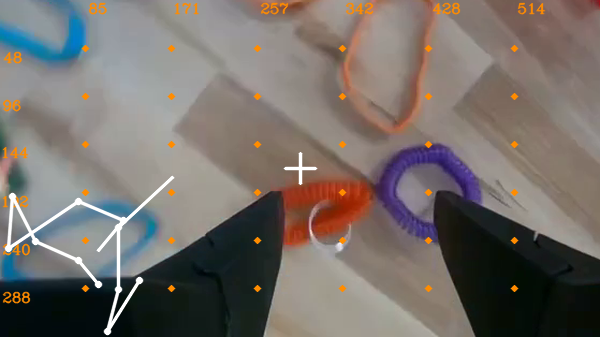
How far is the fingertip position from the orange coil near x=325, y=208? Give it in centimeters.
7.0 centimeters
